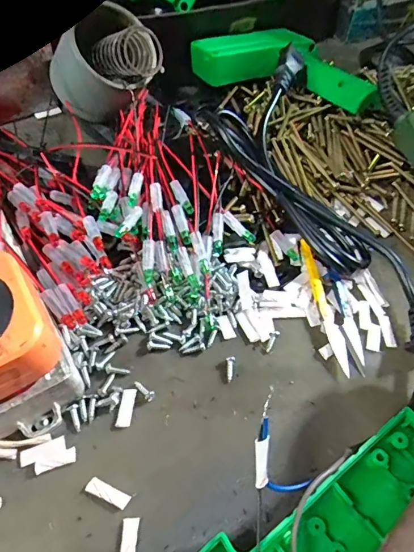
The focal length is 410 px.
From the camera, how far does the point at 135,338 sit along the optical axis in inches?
9.76

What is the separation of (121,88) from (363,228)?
0.201 meters

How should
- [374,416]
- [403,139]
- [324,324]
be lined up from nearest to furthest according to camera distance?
[374,416]
[324,324]
[403,139]

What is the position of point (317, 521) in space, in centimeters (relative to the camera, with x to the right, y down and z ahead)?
(4.8, 10.6, 17.9)

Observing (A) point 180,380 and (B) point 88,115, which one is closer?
(A) point 180,380

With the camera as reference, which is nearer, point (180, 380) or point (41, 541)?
point (41, 541)

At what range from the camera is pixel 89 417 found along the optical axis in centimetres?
22.1

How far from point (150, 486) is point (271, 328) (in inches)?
4.35

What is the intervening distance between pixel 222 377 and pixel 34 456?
105 millimetres

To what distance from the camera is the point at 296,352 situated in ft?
0.819

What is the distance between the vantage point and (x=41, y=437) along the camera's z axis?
0.212m

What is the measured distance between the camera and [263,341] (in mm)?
251

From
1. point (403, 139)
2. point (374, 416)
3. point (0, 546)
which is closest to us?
point (0, 546)

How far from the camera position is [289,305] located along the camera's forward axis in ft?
0.863

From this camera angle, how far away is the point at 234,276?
10.53 inches

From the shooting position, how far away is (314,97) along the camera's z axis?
0.347 m

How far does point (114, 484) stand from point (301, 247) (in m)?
0.181

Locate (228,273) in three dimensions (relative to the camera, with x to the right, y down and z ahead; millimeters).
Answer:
(14, -2, 267)

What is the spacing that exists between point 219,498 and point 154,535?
0.035m

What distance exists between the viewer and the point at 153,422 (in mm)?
222

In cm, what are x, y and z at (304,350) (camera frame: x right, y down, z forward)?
(5.9, 4.5, 25.0)

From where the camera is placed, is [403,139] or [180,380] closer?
[180,380]
